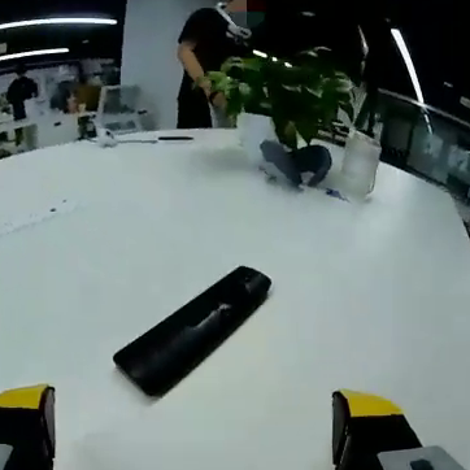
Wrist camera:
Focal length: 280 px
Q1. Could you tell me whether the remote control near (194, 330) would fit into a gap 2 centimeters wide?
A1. no

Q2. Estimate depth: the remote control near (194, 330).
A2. 18.9 centimeters

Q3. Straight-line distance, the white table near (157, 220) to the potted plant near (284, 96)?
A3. 40.0 centimeters

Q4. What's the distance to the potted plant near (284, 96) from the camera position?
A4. 49.2 centimeters

